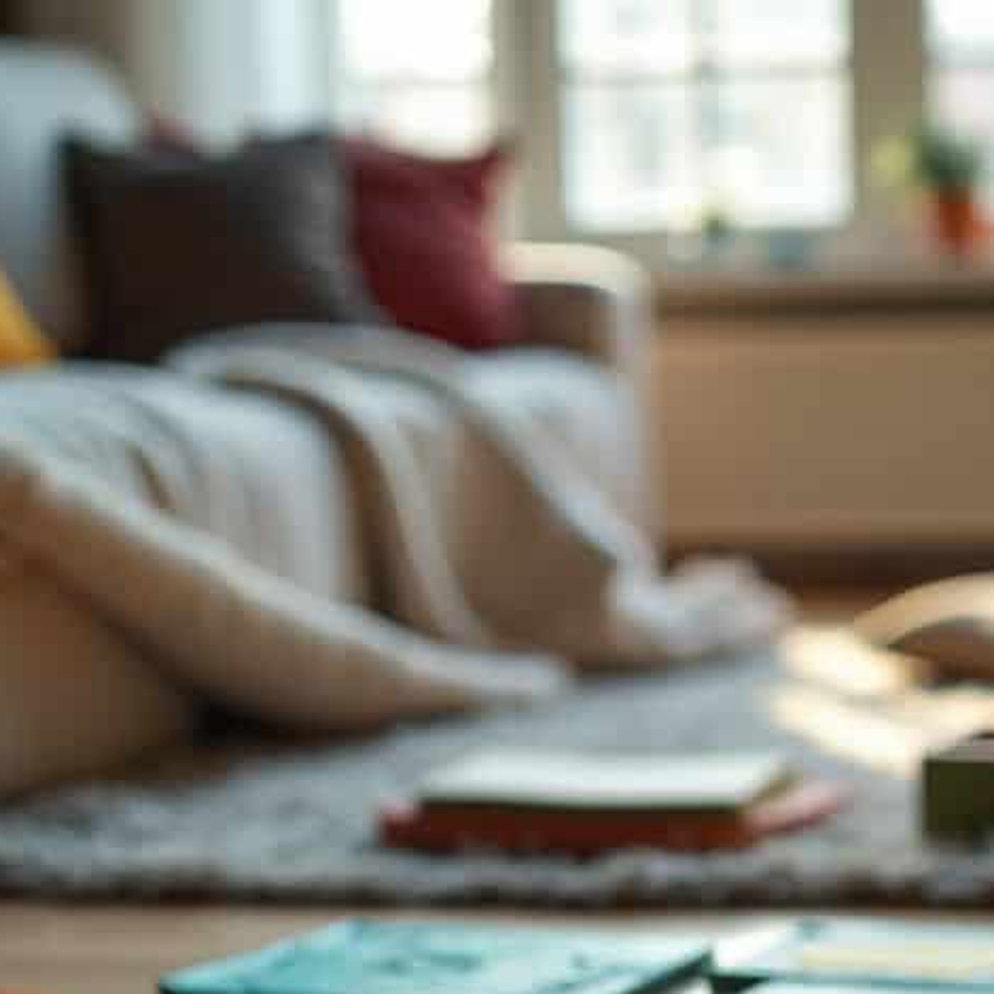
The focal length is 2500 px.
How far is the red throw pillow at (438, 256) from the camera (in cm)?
348.4
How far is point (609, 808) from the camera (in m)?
1.952
